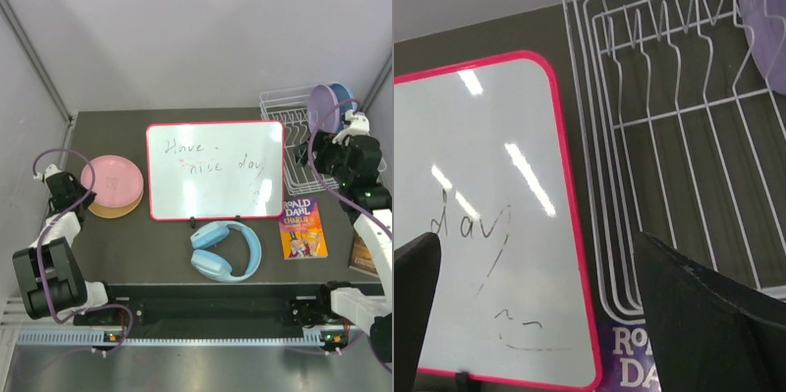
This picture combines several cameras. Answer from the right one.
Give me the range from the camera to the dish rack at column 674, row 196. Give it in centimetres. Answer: Estimated at 40.6 centimetres.
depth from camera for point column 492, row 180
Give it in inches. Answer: It's 11.9 inches away.
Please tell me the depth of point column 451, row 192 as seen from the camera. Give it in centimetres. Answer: The camera is 31.5 centimetres from point column 451, row 192.
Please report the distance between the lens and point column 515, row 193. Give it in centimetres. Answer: Roughly 30.2 centimetres from the viewpoint.
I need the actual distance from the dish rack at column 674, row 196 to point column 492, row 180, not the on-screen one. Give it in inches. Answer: approx 7.6 inches
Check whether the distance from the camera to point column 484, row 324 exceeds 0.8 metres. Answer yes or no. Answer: no
